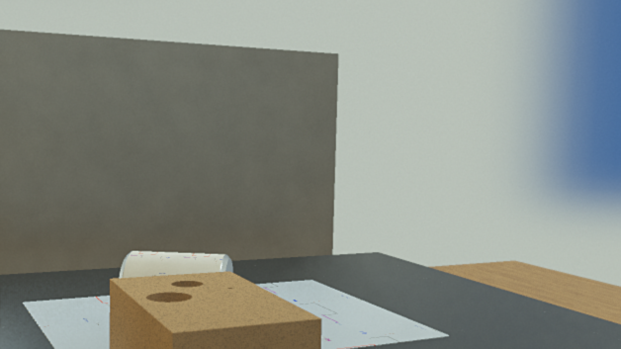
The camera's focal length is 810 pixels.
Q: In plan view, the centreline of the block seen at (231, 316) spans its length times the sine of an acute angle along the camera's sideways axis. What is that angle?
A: 26 deg
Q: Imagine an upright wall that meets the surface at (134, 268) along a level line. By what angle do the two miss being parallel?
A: 42 deg
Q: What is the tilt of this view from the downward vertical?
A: 86 deg
